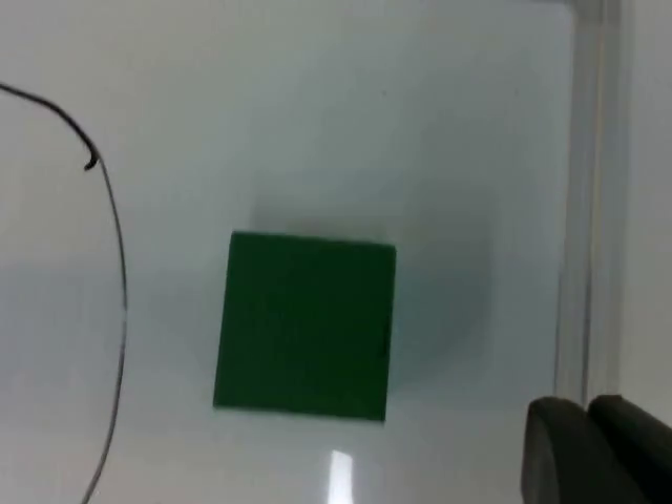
**Question:** Measure the width of the green cube from the image.
[1] 3.0 centimeters [2] 4.7 centimeters
**Answer:** 2

**Question:** How much distance separates the camera from the green cube?
[1] 29.7 centimeters [2] 17.9 centimeters
**Answer:** 2

